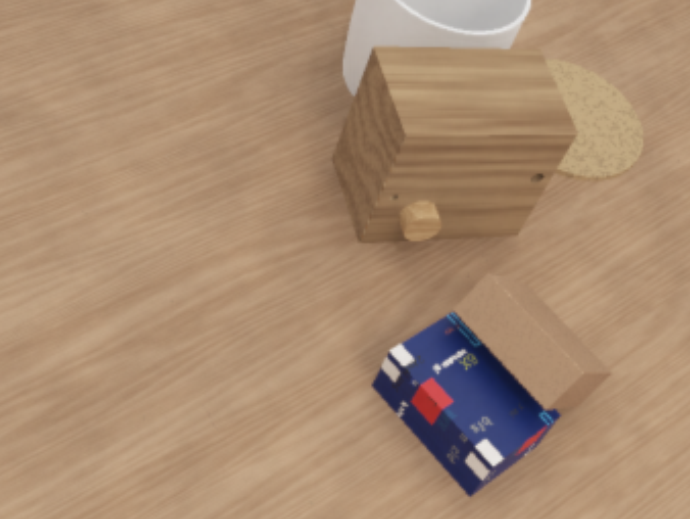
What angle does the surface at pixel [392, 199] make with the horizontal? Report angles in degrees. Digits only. 90
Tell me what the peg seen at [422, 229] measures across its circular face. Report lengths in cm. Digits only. 2.0
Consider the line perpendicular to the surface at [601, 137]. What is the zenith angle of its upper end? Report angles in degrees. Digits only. 0
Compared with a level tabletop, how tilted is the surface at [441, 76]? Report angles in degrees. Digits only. 0
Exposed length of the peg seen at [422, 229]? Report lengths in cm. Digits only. 1.1
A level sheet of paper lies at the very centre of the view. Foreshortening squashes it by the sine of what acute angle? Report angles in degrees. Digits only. 50
